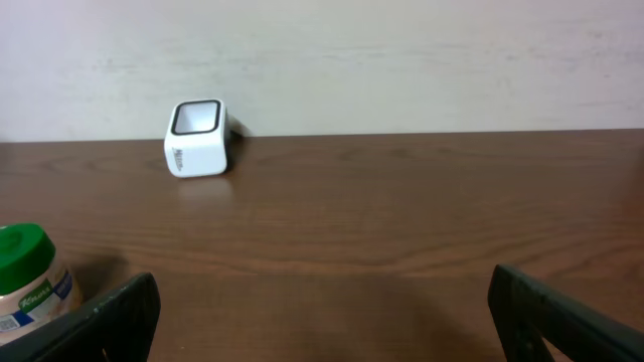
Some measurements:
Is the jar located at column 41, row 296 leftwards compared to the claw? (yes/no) yes
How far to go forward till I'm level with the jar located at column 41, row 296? 0.125 meters
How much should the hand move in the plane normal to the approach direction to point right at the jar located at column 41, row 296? left: 0.225 meters; down: 0.123 meters
